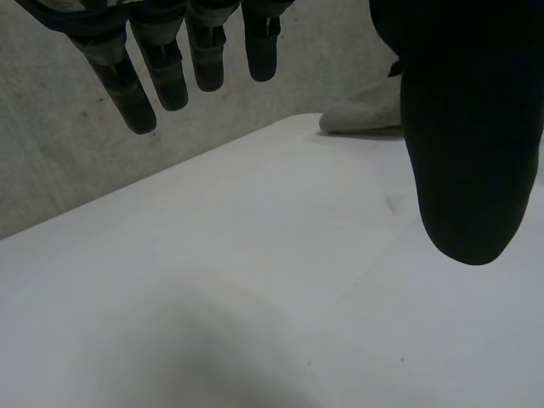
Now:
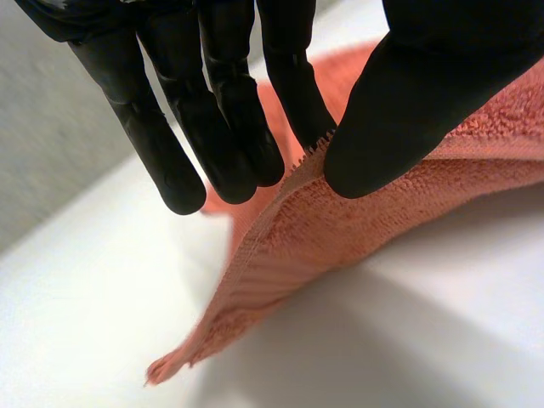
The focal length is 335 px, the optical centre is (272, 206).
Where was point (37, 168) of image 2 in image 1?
out of view
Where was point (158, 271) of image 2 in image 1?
out of view
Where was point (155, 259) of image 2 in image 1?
out of view
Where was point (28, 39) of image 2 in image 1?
out of view
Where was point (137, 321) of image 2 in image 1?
out of view
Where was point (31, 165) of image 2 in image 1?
out of view
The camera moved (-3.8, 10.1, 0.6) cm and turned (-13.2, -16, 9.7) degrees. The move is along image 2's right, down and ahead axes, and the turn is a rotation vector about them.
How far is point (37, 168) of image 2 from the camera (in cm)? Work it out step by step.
Match in image 1: out of view, so can't triangulate
Depth by eye ≈ 56.2 cm
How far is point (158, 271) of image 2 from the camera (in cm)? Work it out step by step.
Match in image 1: out of view, so can't triangulate
Depth by eye ≈ 27.1 cm
